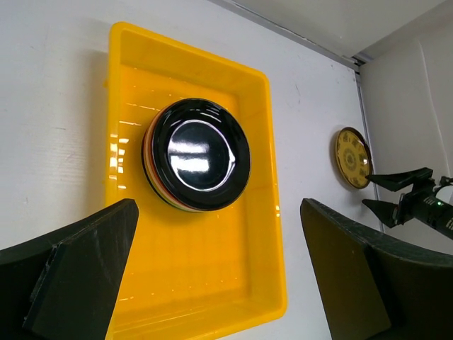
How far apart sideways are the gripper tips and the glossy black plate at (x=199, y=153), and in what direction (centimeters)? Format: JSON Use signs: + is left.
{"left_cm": 3.1}

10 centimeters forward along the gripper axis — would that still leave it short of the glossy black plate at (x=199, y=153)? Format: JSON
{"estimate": true}

